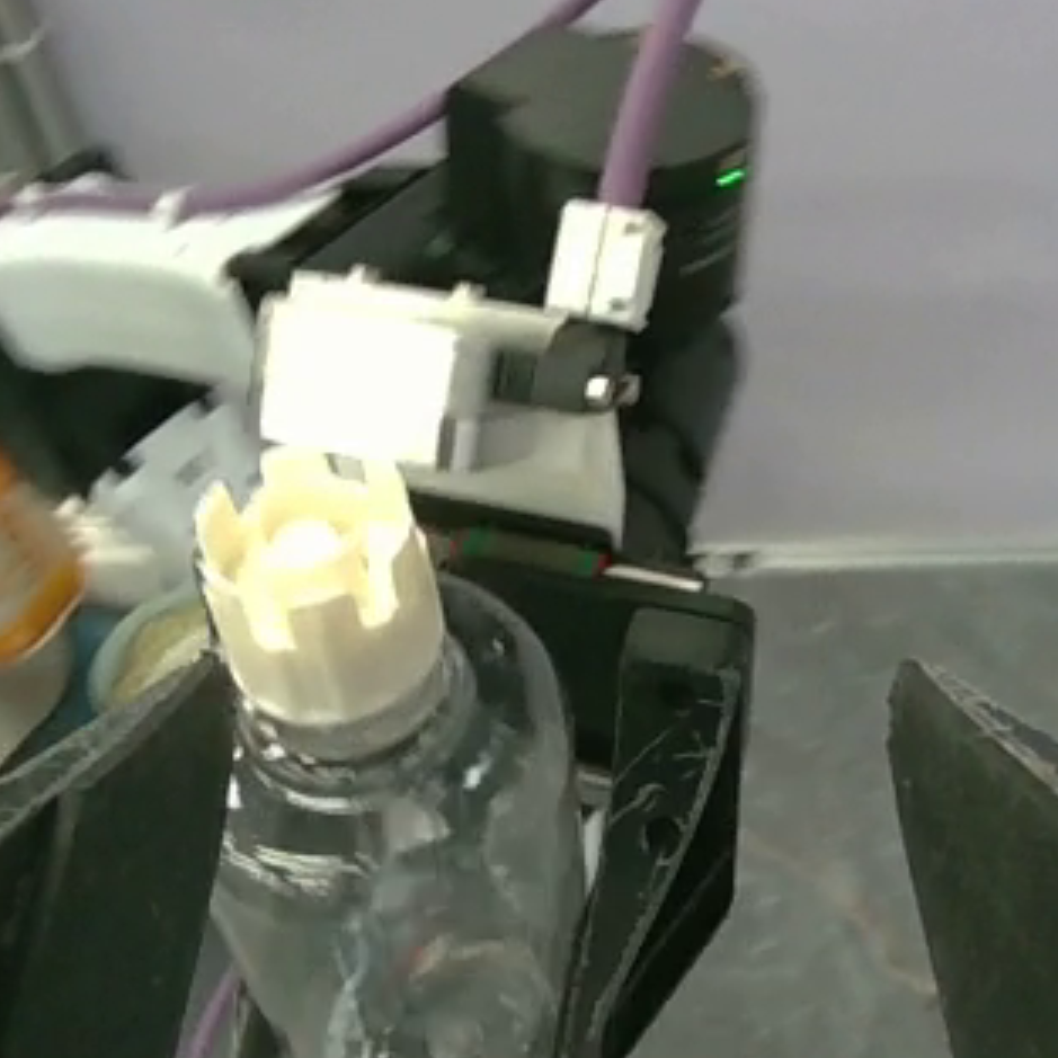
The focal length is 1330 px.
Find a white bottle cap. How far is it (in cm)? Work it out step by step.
Position in the image: (319, 572)
Endpoints: (274, 450), (363, 719)
Apparent span = √((363 − 274)² + (719 − 450)²) = 283 px
Actual span ≈ 3.9 cm
Distance = focal length × actual span / apparent span = 1330 × 3.9 / 283 = 18.3 cm
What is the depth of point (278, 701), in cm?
18.2
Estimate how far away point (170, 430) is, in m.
0.552
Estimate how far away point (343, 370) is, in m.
0.212
